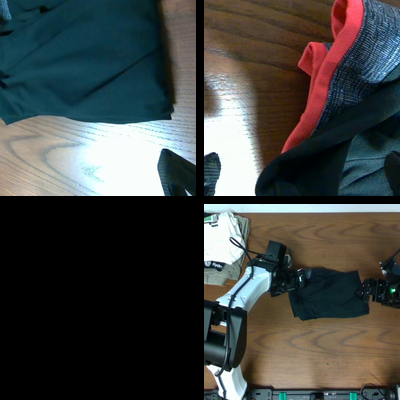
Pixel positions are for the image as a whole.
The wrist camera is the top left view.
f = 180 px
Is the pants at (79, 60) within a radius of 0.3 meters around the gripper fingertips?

Yes.

